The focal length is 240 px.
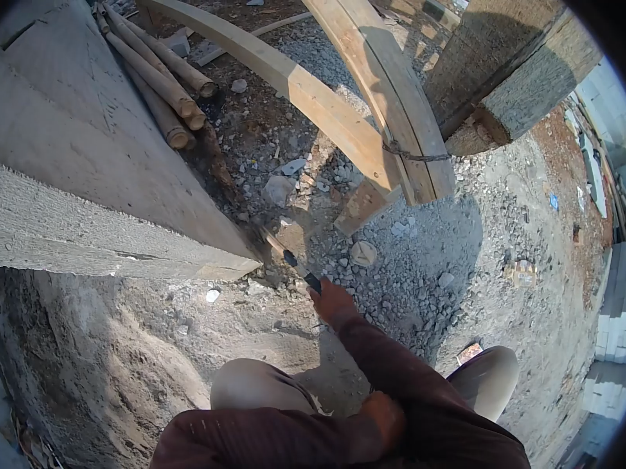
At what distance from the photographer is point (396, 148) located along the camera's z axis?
0.20 meters

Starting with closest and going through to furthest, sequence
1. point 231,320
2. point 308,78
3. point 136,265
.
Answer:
point 136,265 → point 308,78 → point 231,320

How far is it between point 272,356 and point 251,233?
34.8cm

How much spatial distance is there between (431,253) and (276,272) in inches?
18.65

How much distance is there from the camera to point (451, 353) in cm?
62.5

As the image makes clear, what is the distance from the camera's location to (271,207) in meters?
0.68

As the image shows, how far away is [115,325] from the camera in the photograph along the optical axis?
0.53m

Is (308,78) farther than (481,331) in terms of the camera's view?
No

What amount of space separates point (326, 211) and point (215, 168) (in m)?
0.34

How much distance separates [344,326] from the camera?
0.45m

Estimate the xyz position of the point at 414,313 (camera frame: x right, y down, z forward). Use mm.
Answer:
(313, 234, 660)

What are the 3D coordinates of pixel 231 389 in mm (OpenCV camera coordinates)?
(-106, 209, 262)

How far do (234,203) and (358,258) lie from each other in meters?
0.38

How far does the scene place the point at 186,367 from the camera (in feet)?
1.77

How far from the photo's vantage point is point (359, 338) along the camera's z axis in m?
0.43

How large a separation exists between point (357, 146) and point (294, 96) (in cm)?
13.5

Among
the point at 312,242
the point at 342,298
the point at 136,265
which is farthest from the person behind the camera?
the point at 312,242

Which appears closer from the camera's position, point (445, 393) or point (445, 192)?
point (445, 192)

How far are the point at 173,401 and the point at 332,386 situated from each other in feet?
1.73

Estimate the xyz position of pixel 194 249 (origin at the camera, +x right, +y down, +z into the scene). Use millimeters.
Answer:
(-143, 17, 267)

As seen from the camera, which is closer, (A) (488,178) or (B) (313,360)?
(B) (313,360)

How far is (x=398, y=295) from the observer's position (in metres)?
0.67

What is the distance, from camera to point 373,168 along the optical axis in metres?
0.32
